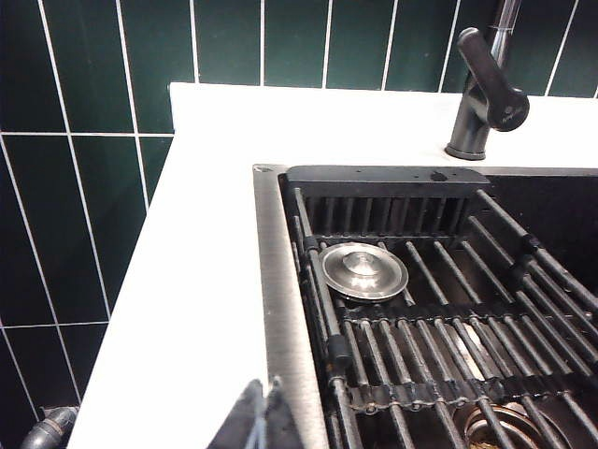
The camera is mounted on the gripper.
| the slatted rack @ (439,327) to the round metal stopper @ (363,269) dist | 8 centimetres |
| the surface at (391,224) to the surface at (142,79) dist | 33 centimetres |
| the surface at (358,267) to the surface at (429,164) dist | 18 centimetres |
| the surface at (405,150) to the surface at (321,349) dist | 34 centimetres |
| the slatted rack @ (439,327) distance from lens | 35 centimetres |
